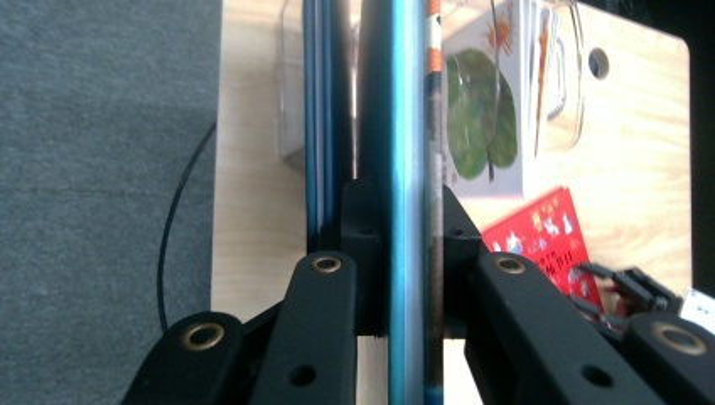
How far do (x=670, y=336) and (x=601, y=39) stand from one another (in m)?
0.667

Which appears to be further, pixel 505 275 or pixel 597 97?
pixel 597 97

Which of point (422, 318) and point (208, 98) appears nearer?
point (422, 318)

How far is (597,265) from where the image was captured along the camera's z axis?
509 millimetres

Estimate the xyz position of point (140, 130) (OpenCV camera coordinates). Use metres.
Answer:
(-0.520, -0.172, 0.874)

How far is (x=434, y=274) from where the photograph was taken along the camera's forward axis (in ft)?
0.234

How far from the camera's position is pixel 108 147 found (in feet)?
2.779

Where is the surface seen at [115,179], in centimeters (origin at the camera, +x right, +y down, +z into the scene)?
(-56.6, -5.3, 85.1)

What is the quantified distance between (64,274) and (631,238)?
1.122m

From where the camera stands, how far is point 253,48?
356 mm

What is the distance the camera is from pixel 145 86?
87.9 cm

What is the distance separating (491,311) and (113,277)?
3.247 ft

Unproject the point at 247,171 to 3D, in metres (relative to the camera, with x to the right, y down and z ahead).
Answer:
(-0.106, -0.030, 0.350)

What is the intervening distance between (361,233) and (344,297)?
0.021 meters

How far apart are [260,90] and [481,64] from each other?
21.0 centimetres

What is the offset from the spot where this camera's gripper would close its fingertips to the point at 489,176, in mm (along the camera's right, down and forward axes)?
(115, -27, 235)

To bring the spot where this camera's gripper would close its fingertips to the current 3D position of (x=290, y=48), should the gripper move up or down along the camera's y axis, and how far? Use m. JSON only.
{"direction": "up", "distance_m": 0.156}

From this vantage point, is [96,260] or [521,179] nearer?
[521,179]

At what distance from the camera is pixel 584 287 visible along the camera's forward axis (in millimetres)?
524

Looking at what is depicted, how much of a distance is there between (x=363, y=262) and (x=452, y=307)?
2.3 centimetres

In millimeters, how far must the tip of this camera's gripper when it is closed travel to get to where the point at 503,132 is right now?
255

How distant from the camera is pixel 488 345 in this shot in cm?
7.2

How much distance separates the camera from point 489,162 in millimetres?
345

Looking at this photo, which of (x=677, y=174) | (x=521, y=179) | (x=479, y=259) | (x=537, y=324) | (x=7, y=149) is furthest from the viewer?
(x=7, y=149)

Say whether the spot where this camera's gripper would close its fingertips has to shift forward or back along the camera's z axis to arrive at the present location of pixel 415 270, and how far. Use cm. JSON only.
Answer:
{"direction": "back", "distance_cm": 3.9}

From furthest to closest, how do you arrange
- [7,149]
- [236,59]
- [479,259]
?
[7,149], [236,59], [479,259]

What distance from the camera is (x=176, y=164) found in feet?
2.960
